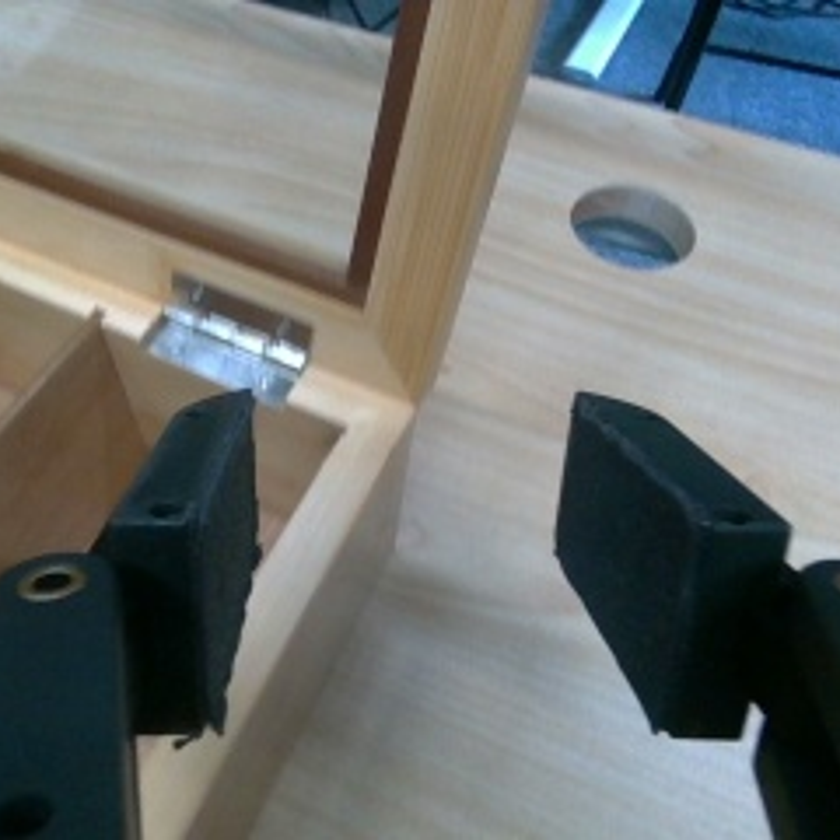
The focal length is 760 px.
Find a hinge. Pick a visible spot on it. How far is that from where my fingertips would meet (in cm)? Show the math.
Where the fingertips would meet: pixel (395, 463), depth ≈ 11.2 cm
Hinge: pixel (229, 341), depth ≈ 18.0 cm
Ahead = object depth - fingertip depth = 18.0 - 11.2 = 6.8 cm
Right of the fingertips ≈ -3.4 cm
Down from the fingertips ≈ -2.5 cm
Distance = √(ahead² + right² + down²) = √(6.8² + (-3.4)² + (-2.5)²) = 8.0 cm
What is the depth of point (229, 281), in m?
0.17
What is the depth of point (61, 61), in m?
0.37
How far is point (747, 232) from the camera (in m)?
0.30
